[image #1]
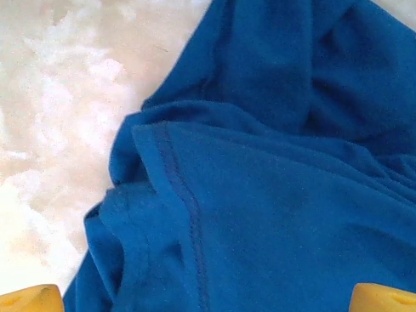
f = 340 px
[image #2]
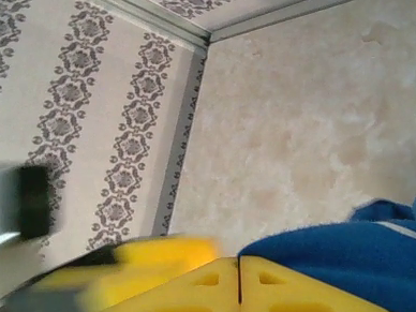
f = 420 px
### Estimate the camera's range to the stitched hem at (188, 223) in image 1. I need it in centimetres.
Its depth is about 15.4 centimeters.

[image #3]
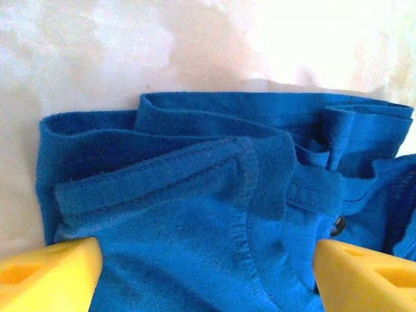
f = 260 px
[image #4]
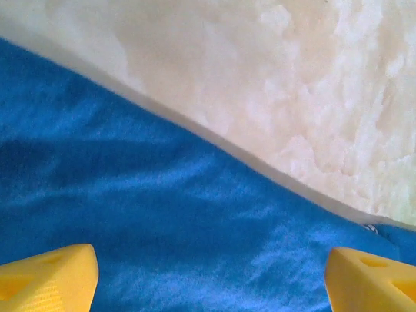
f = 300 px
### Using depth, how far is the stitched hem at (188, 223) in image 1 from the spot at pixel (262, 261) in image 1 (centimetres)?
Roughly 3.9 centimeters in a straight line.

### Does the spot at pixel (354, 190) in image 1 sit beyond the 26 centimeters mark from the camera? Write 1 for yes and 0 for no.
0

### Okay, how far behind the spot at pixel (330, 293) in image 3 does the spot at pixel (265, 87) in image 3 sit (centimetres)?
Roughly 4.1 centimeters farther from the camera.

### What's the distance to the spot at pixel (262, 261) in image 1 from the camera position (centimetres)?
Depth: 13.3 centimeters.

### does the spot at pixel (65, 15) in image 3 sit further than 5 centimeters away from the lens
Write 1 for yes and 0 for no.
1

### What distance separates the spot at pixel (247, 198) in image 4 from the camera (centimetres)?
I'd say 15.5 centimeters.

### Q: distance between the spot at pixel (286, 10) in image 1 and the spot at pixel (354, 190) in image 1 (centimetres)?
I get 10.8 centimeters.

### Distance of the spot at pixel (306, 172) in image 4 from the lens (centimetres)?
19.7 centimeters from the camera.

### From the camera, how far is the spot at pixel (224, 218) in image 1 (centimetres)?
Roughly 14.5 centimeters.

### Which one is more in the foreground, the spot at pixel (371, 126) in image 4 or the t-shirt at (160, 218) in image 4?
The t-shirt at (160, 218) in image 4 is closest.

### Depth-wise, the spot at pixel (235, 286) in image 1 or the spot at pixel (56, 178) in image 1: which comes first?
It's the spot at pixel (235, 286) in image 1.

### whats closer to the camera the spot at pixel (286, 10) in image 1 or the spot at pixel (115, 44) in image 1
That would be the spot at pixel (286, 10) in image 1.

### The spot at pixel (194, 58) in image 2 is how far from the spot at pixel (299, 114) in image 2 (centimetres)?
Around 35.0 centimeters, point to point.

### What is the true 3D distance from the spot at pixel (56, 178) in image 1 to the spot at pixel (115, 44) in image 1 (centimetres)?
~9.9 centimeters

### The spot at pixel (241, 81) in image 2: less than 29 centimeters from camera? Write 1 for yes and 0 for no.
0

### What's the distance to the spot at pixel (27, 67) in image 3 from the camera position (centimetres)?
The depth is 7.3 centimeters.

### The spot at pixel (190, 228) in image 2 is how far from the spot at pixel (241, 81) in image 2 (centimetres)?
I'd say 25.0 centimeters.

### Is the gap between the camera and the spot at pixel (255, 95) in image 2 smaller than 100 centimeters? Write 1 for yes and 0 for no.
1

